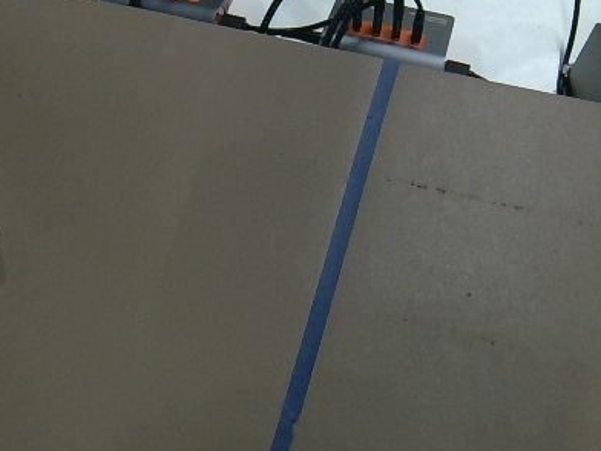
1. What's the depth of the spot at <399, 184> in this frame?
Maybe 41.1 cm.
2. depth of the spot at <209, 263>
Roughly 39.6 cm.
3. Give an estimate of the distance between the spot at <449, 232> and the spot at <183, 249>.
~15.0 cm
